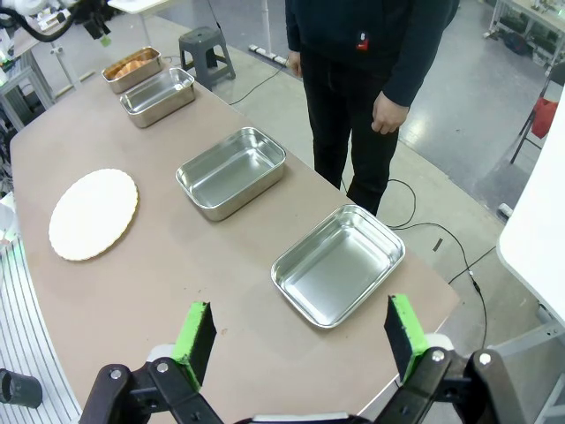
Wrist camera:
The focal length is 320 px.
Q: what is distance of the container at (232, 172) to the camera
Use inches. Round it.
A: The camera sees the container at (232, 172) at a depth of 24 in.
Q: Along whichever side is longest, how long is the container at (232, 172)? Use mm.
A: Physically, the container at (232, 172) is about 190 mm in length.
